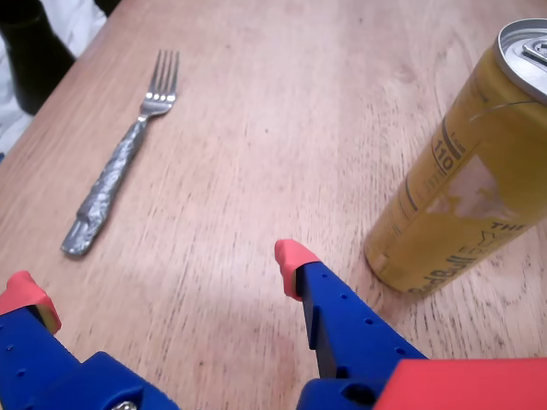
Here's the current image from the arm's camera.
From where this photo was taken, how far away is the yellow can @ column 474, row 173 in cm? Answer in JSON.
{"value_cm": 15.6}
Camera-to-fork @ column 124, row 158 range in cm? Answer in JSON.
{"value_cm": 27.8}
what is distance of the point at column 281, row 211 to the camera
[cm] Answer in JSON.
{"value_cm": 27.8}
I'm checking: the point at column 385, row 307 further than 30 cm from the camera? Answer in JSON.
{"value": false}
